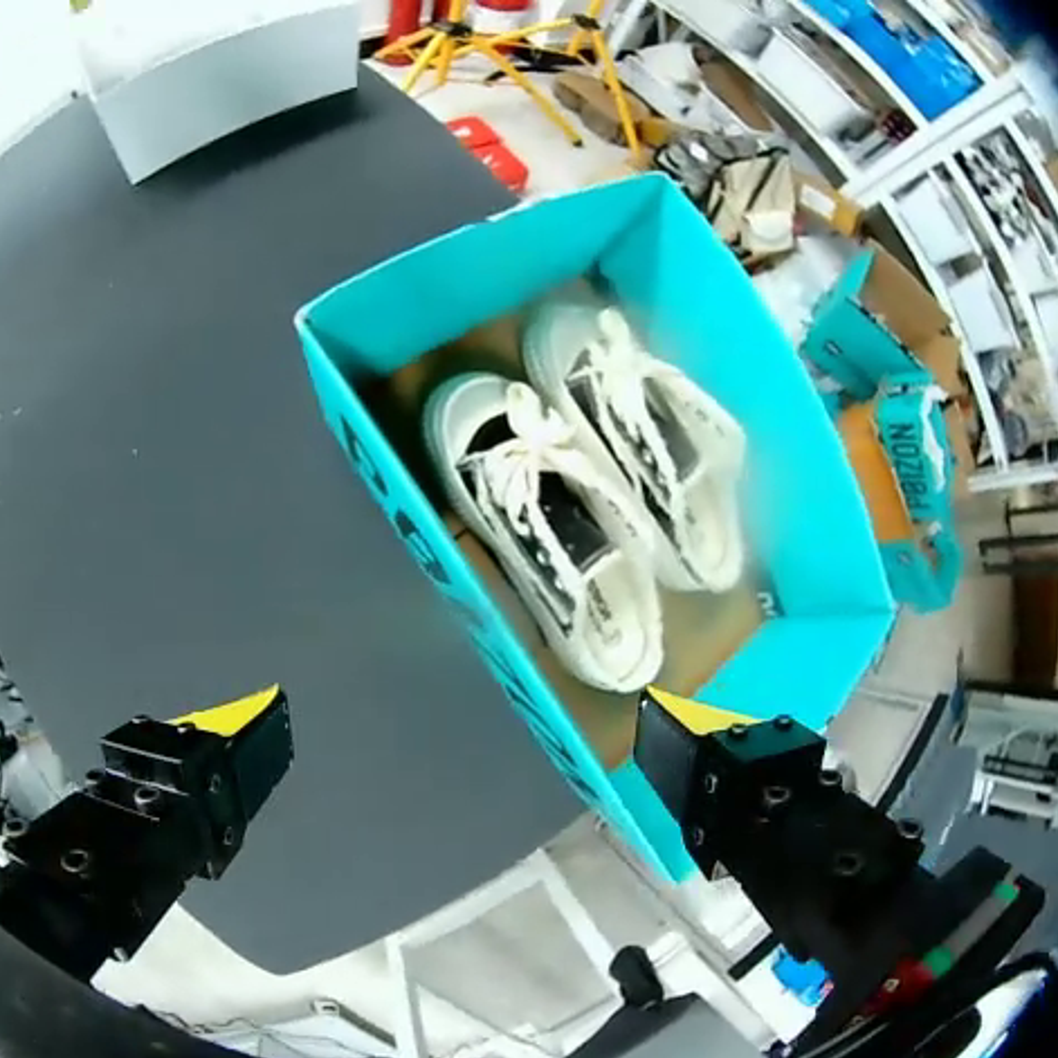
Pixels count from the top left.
Looking through the camera, how would the shoe at x=567, y=533 have to move, left/right, up/down and forward/back, to end up at the shoebox at x=387, y=331?
[1] right 114 millimetres, up 127 millimetres, back 19 millimetres
[2] left 114 millimetres, up 127 millimetres, back 19 millimetres
[3] right 114 millimetres, down 127 millimetres, back 19 millimetres
[4] left 114 millimetres, down 127 millimetres, back 19 millimetres
=> [2] left 114 millimetres, up 127 millimetres, back 19 millimetres
Fingers open to 40 millimetres. Is the shoe narrow enough for them?
[1] Yes
[2] No
=> [2] No
